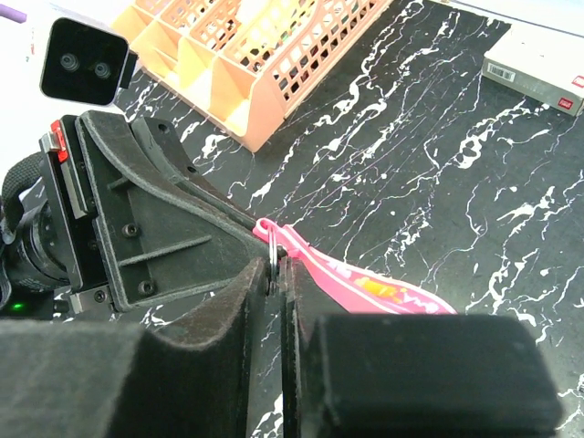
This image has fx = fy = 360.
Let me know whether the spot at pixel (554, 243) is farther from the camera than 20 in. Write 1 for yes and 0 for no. 0
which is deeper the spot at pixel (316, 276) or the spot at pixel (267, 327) spot at pixel (267, 327)
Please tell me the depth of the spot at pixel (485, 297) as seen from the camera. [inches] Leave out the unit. 13.7
